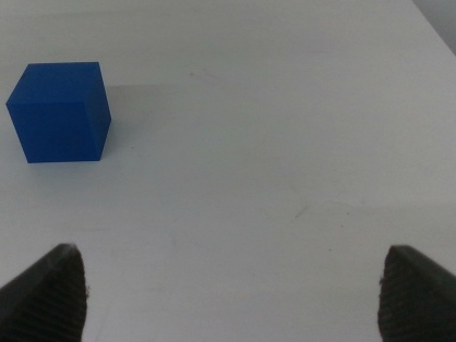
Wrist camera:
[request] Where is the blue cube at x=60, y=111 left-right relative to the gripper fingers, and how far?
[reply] 4.1 inches to the left
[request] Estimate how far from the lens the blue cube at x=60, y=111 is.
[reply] 12.6 inches
